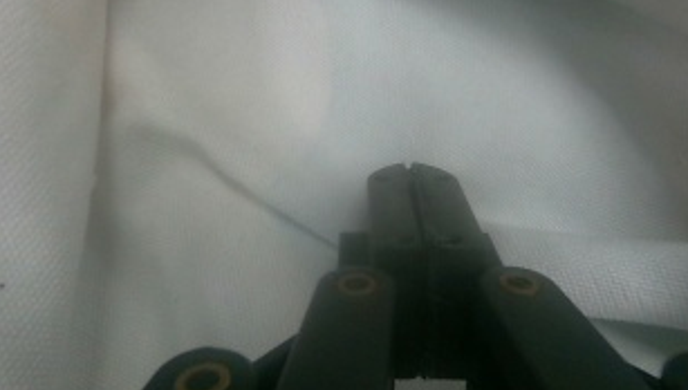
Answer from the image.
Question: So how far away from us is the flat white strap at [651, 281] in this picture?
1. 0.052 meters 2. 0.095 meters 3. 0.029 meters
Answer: 2. 0.095 meters

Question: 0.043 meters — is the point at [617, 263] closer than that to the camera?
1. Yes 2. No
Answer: 2. No

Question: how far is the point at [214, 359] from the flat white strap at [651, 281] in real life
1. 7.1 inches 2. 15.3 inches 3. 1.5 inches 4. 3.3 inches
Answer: 4. 3.3 inches

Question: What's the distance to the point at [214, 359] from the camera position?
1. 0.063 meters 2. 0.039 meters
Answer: 1. 0.063 meters

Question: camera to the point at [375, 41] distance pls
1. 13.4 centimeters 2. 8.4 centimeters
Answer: 1. 13.4 centimeters

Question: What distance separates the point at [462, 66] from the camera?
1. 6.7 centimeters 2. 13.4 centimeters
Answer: 2. 13.4 centimeters

